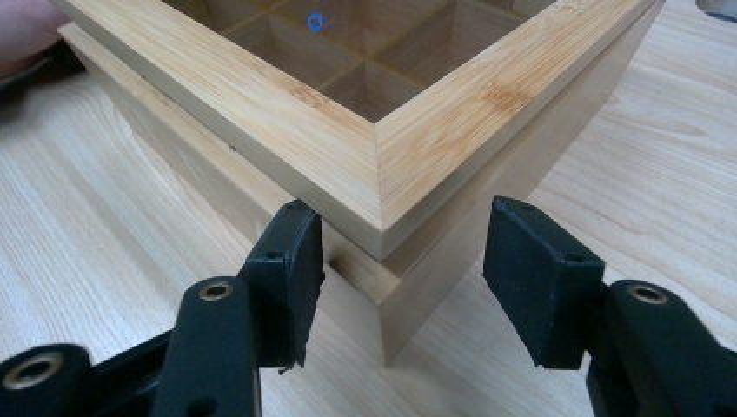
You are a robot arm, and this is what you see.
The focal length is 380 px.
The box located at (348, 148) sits 9 cm from the camera.
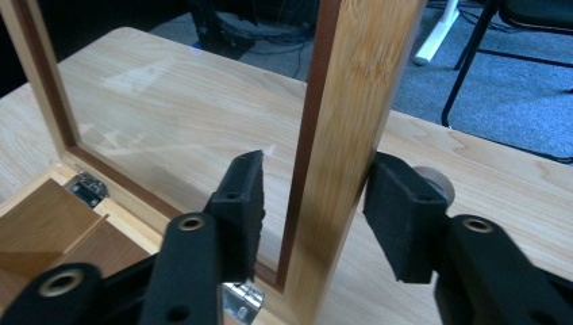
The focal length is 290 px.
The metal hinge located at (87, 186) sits 21 cm from the camera.
